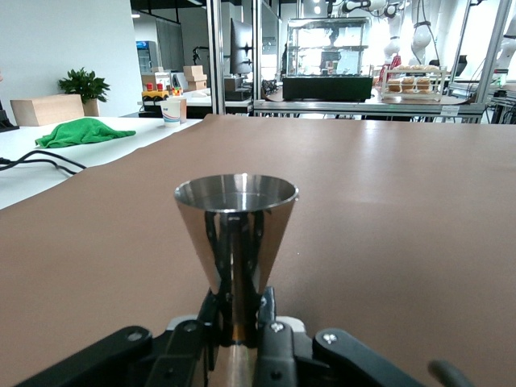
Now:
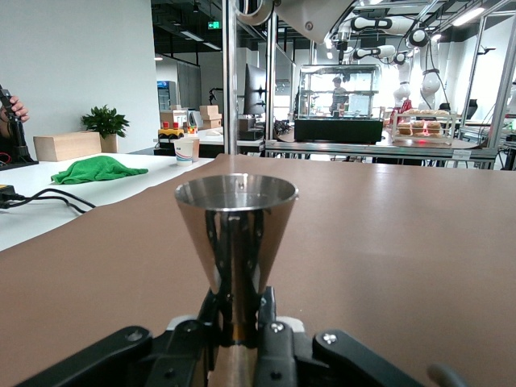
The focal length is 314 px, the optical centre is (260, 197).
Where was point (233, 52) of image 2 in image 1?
[217, 4]
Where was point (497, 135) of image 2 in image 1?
[485, 90]
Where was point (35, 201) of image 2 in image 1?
[21, 164]
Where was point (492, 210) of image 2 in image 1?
[477, 161]
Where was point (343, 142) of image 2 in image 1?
[332, 100]
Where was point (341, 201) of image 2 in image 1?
[332, 156]
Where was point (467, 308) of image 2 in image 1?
[451, 246]
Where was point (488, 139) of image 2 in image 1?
[476, 94]
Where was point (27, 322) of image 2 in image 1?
[33, 273]
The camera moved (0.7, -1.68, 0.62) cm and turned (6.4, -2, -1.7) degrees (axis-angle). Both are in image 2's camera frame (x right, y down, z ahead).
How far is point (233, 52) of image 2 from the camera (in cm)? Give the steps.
Same point in image 1: (217, 4)
Lens distortion: small
Without the rotation = (217, 4) rotated by (-6.4, 2, 1.7) degrees = (235, 49)
Parallax in y = 49 − 52 = -3 px, too small to triangulate
Depth ≈ 112.9 cm
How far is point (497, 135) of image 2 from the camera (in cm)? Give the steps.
Same point in image 1: (485, 90)
Lens distortion: small
Without the rotation = (485, 90) rotated by (-6.4, 2, 1.7) degrees = (497, 132)
Parallax in y = 132 − 135 = -3 px, too small to triangulate
Depth ≈ 155.0 cm
